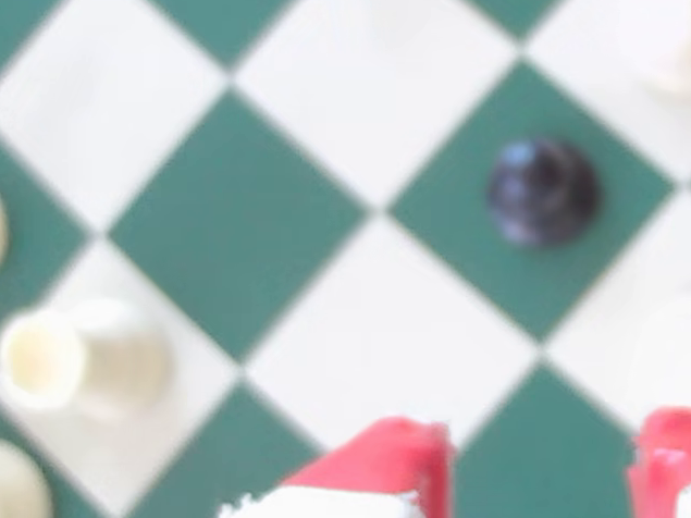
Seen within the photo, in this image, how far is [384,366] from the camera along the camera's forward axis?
0.231 m

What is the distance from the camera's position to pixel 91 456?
24.1 centimetres

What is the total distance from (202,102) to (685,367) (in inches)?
3.95

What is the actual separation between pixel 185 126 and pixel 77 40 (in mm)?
29

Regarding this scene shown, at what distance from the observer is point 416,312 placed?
0.230m

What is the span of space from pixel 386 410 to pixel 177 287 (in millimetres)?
44

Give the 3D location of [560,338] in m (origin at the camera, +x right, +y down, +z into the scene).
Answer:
(0.036, 0.014, 0.225)

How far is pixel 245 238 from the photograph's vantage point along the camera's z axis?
0.238 meters

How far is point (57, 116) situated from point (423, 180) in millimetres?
72

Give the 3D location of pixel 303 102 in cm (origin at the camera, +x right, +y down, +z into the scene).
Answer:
(-0.8, -2.8, 23.8)

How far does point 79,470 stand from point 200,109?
7.0 centimetres

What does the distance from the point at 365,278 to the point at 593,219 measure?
40mm

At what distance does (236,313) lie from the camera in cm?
23.7

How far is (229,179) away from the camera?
0.786 feet

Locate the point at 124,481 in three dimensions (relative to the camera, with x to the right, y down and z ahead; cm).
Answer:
(-4.1, 4.1, 23.9)

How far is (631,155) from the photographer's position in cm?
22.5

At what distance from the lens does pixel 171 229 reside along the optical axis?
0.792ft

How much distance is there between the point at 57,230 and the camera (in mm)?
246
